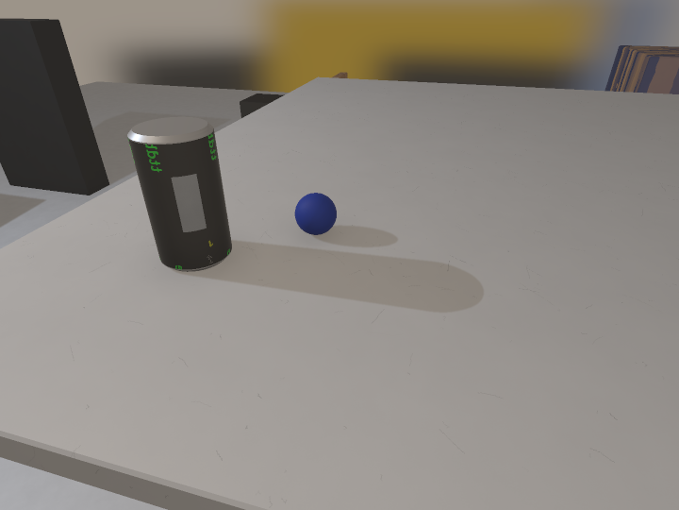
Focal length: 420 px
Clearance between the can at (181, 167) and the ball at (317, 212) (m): 0.066
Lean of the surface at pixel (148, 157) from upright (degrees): 0
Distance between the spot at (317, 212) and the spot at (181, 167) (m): 0.133
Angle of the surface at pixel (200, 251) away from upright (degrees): 0
